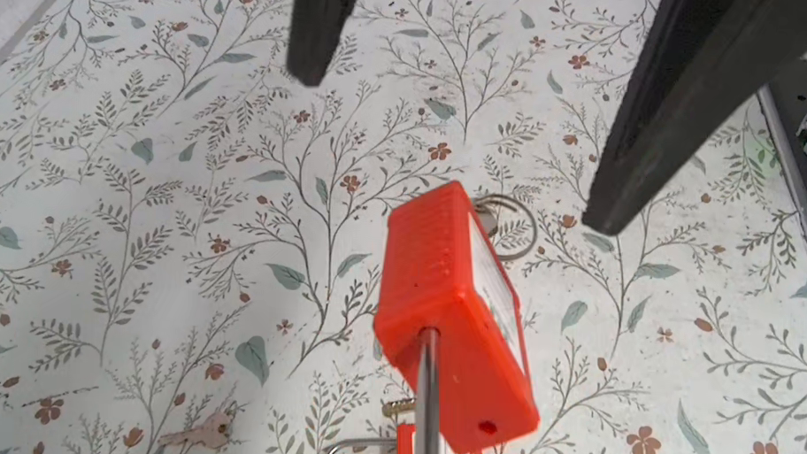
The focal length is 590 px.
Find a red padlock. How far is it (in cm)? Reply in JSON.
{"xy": [446, 289], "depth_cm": 10.7}
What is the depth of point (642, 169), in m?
0.114
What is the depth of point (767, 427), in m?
0.328
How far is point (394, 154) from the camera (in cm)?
47.5
